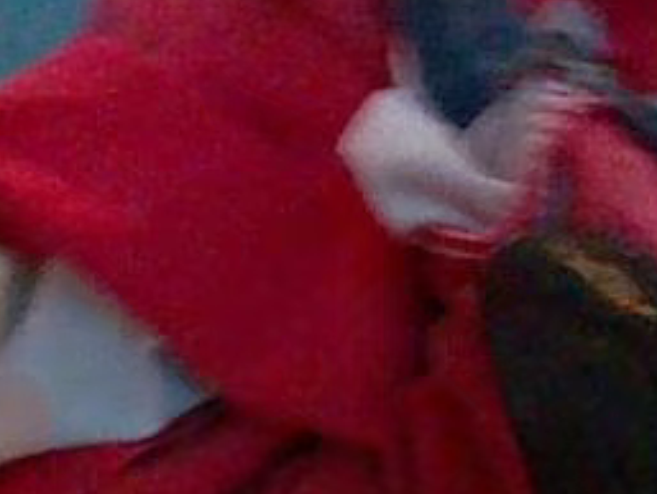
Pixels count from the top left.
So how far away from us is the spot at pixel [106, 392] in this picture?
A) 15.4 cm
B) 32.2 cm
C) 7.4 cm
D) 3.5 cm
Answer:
A) 15.4 cm
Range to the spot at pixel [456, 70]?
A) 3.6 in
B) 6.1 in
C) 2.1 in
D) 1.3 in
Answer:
B) 6.1 in
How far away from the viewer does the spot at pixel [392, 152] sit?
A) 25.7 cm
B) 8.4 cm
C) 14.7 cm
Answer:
C) 14.7 cm
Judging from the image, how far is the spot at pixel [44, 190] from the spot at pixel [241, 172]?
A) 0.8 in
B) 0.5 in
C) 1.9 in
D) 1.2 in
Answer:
D) 1.2 in
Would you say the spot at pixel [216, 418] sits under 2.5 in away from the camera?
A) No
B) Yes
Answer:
A) No
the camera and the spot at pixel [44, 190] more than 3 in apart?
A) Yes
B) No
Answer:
A) Yes
